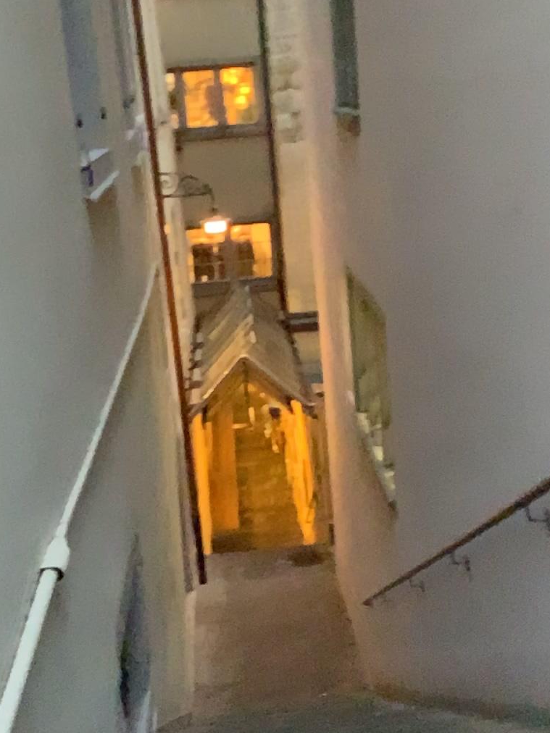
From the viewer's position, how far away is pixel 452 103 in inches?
173

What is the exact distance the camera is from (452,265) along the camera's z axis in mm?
4689

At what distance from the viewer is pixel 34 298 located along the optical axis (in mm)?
3746

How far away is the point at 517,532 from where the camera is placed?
13.9ft

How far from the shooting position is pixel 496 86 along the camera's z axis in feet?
12.6

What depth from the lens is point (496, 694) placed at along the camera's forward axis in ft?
15.5

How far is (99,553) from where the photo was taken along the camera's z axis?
4411 millimetres

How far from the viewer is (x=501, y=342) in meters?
4.17

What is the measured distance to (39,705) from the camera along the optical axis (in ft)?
12.2

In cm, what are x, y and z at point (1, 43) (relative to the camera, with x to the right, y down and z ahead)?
(-83, -99, 349)
